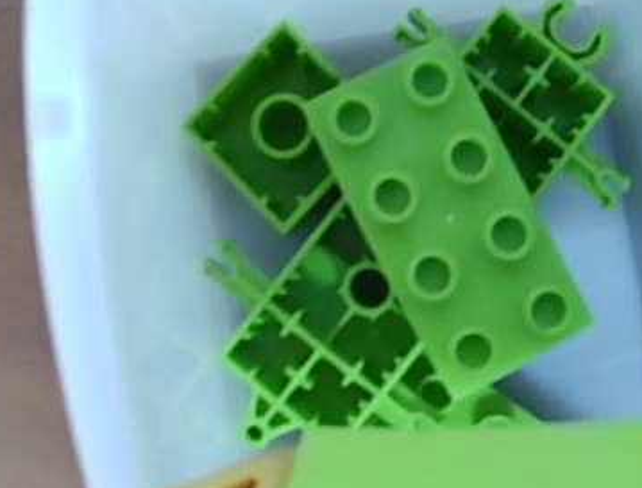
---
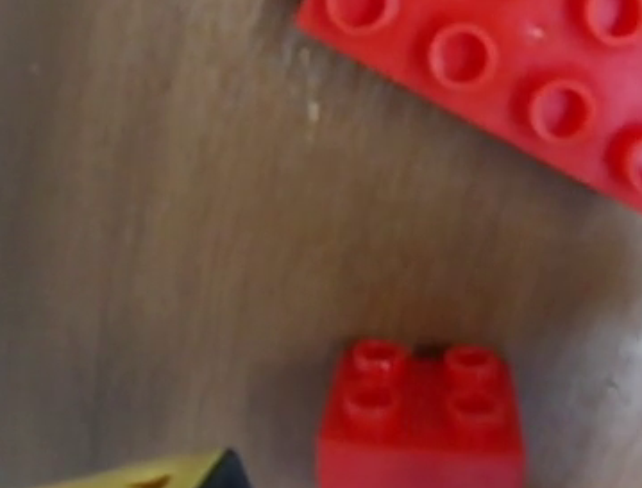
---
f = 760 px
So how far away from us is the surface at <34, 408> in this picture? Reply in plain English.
It's 15.3 centimeters away.
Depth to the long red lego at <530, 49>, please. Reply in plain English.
Its depth is about 9.8 centimeters.
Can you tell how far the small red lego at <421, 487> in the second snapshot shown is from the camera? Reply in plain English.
Close to 10.8 centimeters.
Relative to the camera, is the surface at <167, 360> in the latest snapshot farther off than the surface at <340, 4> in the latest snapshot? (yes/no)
yes
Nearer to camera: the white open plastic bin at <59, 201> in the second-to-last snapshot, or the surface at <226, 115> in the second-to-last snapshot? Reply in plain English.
Pretty sure it's the white open plastic bin at <59, 201> in the second-to-last snapshot.
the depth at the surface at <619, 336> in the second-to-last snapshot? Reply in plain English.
The camera is 16.4 centimeters from the surface at <619, 336> in the second-to-last snapshot.
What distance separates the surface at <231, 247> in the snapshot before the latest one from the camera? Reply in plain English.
That's 15.5 centimeters.
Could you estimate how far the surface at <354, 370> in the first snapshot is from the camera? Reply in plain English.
Close to 14.5 centimeters.
